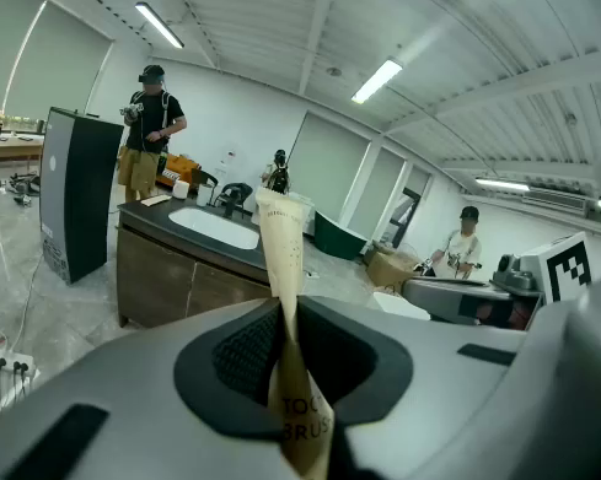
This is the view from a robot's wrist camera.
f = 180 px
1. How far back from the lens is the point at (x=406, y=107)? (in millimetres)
2355 mm
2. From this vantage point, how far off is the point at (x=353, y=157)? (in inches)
146.8 in
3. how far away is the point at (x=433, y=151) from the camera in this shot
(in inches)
135.5 in
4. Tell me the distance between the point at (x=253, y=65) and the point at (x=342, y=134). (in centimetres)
227.9 cm
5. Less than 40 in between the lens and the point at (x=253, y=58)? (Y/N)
N
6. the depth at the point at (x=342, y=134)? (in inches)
138.3 in
